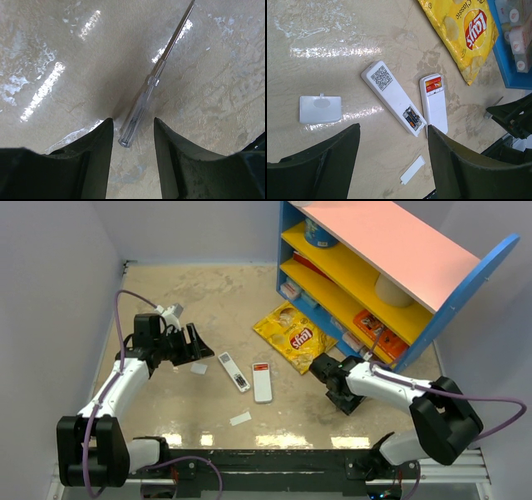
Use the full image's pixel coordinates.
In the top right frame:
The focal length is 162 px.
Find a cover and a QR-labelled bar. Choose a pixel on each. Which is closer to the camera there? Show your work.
Cover: pixel (321, 108), depth ≈ 20.5 cm
QR-labelled bar: pixel (389, 93), depth ≈ 24.3 cm
Depths: 20.5 < 24.3
Closer to the camera: cover
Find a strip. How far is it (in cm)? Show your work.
Location: (412, 170)
Edge pixels: (400, 182), (423, 158)
Span in the image = √((423 - 400)² + (182 - 158)²) = 33 px
Physical span ≈ 6.6 cm
Distance from the camera = focal length × physical span / span in the image = 162 × 6.6 / 33 = 32.4 cm
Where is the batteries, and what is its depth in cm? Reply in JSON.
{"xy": [434, 84], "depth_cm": 31.1}
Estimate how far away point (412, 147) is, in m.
0.32
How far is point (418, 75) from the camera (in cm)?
30.2
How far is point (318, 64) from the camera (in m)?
0.20
